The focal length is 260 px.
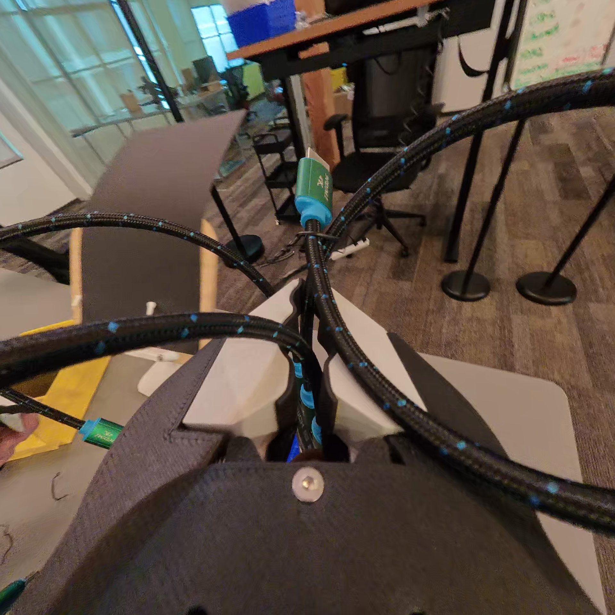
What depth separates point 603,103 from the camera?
0.068 metres

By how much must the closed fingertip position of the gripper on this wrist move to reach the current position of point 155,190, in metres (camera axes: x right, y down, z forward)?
(-0.260, -0.185, 0.289)

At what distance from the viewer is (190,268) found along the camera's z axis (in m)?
0.395

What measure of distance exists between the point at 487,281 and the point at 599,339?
1.712 feet

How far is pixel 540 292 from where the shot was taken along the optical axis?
1.337 m

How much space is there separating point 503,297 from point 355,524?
5.659 ft

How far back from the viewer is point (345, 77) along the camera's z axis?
4928 mm

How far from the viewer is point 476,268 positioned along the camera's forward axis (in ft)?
5.181

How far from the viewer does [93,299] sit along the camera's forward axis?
1.564ft

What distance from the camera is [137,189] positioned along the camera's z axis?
0.459m

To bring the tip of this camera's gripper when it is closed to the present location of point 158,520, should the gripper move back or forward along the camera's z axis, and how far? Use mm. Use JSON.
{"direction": "back", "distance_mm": 108}

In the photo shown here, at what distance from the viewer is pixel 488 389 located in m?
0.434

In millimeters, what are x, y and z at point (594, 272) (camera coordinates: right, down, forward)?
(1538, -186, 1381)

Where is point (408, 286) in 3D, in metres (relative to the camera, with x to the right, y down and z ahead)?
(0.628, -0.130, 1.603)

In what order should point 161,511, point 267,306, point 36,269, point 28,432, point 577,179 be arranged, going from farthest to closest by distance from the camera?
point 36,269 > point 577,179 > point 28,432 > point 267,306 > point 161,511

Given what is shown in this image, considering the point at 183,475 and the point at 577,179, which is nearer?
the point at 183,475

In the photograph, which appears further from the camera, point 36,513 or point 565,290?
point 565,290

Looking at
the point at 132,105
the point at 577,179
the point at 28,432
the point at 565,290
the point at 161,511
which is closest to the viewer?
the point at 161,511

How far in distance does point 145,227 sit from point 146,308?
34.4 centimetres

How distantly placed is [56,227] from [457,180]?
9.270 feet

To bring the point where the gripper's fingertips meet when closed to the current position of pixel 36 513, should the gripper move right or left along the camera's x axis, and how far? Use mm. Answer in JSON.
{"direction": "left", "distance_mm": 484}

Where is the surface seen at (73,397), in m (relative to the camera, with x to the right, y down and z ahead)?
(-0.508, 0.195, 0.561)

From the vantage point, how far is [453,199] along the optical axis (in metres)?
2.120

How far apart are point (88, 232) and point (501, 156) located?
320.1cm

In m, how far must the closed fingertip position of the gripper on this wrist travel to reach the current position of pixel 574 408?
1.402

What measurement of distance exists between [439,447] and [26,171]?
605.4cm

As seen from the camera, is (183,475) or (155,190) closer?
(183,475)
